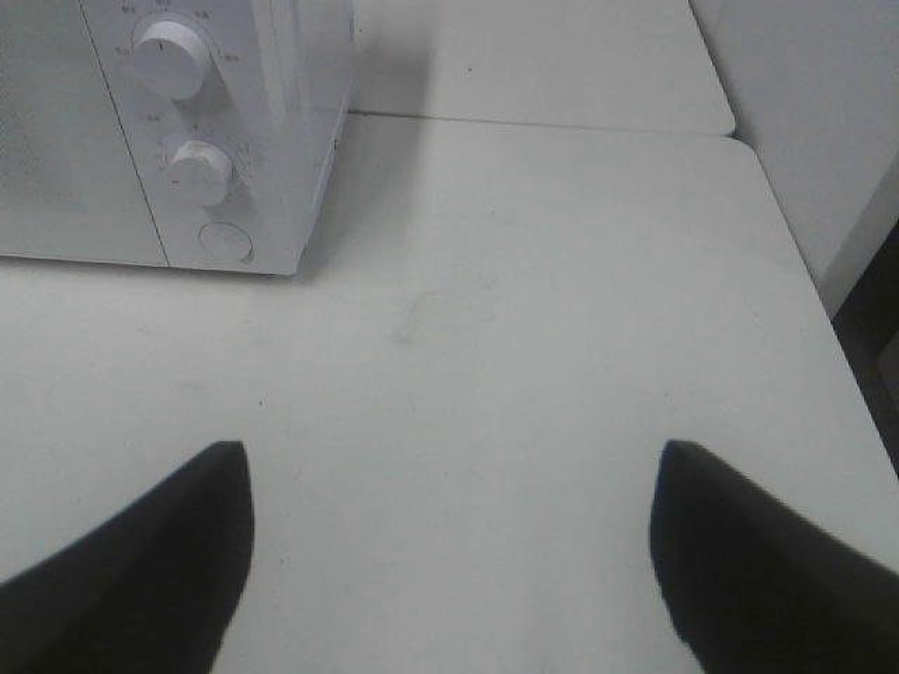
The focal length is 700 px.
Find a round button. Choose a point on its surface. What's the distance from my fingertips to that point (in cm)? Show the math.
Where the fingertips would meet: pixel (451, 491), depth: about 12.0 cm
Round button: pixel (173, 62), depth: about 37.7 cm
Forward = object depth - fingertip depth = 37.7 - 12.0 = 25.7 cm
Right of the fingertips: about -14.8 cm
Down from the fingertips: about -16.3 cm
Straight-line distance = sqrt(forward^2 + right^2 + down^2) = sqrt(25.7^2 + (-14.8)^2 + (-16.3)^2) = 33.8 cm
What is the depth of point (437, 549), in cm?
39.2
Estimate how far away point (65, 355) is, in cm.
47.4
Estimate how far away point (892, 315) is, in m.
1.211
